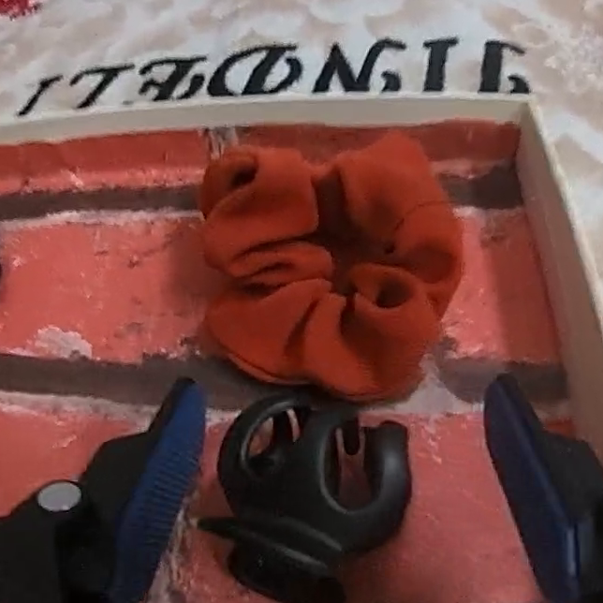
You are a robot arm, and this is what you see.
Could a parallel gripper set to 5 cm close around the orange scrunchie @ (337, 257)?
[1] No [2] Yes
[1]
